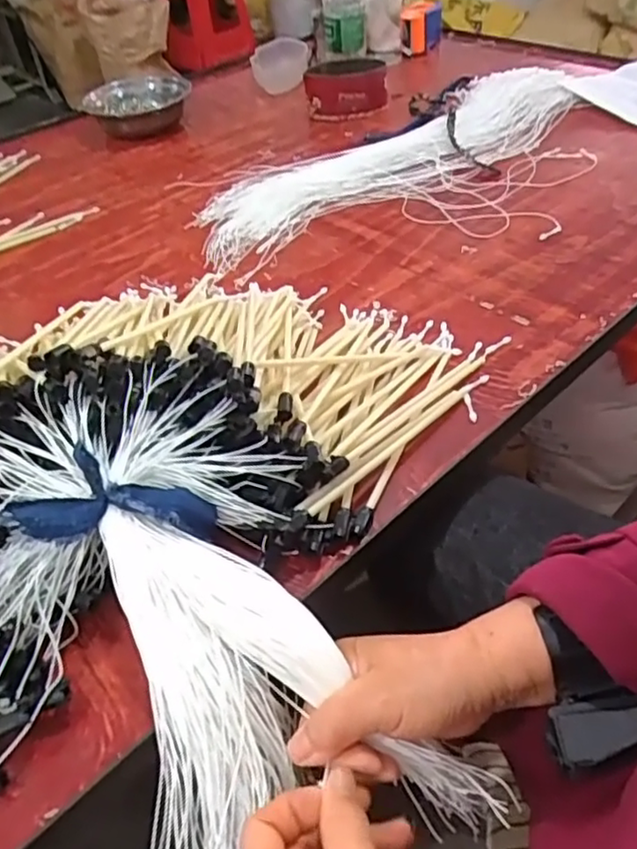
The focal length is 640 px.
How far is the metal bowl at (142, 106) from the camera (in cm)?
99.4
